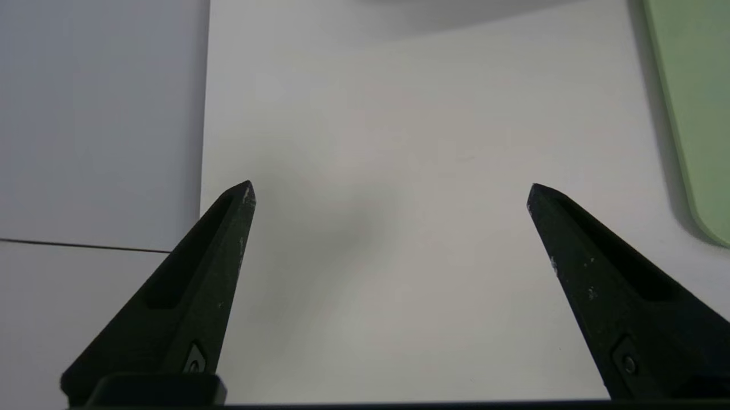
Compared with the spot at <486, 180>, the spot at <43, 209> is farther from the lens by 10 cm.
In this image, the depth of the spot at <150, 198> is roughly 37 cm.
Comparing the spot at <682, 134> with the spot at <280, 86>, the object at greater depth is the spot at <280, 86>.
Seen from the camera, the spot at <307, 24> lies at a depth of 41 cm.
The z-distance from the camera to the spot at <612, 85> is 30 cm.
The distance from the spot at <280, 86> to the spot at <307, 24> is 8 cm.
